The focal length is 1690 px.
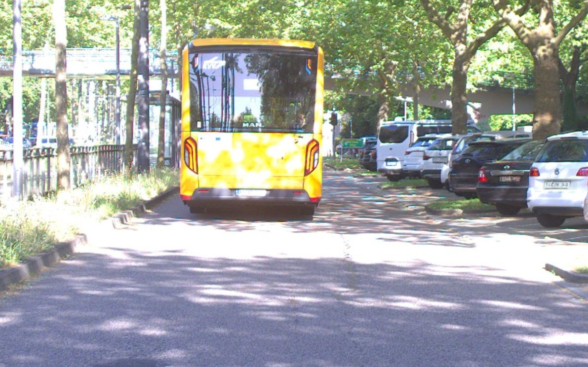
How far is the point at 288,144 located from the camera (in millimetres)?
29437

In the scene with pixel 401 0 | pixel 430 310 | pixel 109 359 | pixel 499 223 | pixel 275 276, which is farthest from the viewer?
pixel 401 0

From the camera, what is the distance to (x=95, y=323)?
13.3 m

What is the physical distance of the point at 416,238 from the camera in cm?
2512

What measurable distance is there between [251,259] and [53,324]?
280 inches

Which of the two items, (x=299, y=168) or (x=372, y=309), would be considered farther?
(x=299, y=168)

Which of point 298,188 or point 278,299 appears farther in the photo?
point 298,188

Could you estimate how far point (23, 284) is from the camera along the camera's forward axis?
1616 cm

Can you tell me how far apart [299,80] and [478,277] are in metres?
11.6

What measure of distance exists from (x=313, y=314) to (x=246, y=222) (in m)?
13.8

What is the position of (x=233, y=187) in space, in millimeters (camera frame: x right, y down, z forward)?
(-1058, 75, 29426)

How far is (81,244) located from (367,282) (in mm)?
4775

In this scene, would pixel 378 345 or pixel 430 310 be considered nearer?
pixel 378 345

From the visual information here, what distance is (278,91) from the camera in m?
29.4

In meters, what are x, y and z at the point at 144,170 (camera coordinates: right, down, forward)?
(-3.66, -0.30, 41.33)

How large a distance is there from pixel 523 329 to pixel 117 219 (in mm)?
13605

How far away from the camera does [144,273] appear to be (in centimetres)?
1836

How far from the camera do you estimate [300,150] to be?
29.4 metres

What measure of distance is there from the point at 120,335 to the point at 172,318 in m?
1.26

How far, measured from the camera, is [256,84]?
96.6ft

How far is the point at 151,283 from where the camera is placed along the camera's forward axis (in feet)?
55.8

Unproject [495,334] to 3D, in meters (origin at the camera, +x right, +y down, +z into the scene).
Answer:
(1.56, 1.16, 13.10)

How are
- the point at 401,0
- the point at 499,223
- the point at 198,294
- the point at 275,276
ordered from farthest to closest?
the point at 401,0 > the point at 499,223 > the point at 275,276 > the point at 198,294
